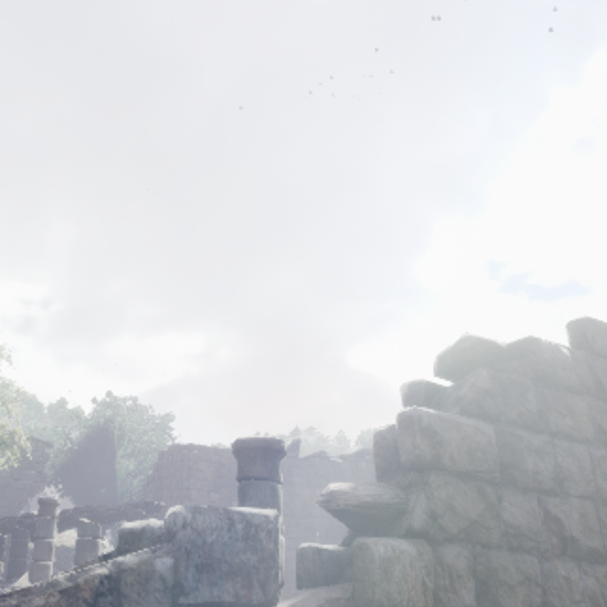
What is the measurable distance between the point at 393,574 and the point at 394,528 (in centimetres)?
41

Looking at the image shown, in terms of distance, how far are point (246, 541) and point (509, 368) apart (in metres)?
2.86

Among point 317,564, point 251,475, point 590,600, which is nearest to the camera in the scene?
point 317,564

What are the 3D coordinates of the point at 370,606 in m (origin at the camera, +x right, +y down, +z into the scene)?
(0.33, 1.64, 3.38)

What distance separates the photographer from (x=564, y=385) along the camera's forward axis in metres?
5.11

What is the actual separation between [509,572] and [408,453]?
953 mm

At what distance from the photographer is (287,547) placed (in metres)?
25.1

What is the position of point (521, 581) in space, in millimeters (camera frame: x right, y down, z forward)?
(1323, 1754, 4083)

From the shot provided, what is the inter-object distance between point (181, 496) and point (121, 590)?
22.1m

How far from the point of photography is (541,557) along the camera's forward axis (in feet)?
14.0

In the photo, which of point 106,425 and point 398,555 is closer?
point 398,555

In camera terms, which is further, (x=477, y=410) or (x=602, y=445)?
(x=602, y=445)

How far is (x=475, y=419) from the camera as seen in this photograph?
4.41 m

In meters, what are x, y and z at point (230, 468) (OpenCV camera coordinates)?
(-3.14, 6.81, 24.70)

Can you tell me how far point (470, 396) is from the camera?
4476 mm

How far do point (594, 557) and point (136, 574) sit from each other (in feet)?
11.4

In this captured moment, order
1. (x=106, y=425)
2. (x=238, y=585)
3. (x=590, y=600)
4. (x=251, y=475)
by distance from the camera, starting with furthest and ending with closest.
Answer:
1. (x=106, y=425)
2. (x=251, y=475)
3. (x=590, y=600)
4. (x=238, y=585)

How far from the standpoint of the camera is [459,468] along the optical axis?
4.11 metres

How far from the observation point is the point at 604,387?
5.40 m

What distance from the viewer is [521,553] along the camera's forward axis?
13.7 feet

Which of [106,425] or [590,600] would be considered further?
[106,425]

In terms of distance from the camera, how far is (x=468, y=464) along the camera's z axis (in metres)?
4.15

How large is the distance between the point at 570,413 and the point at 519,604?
159 cm
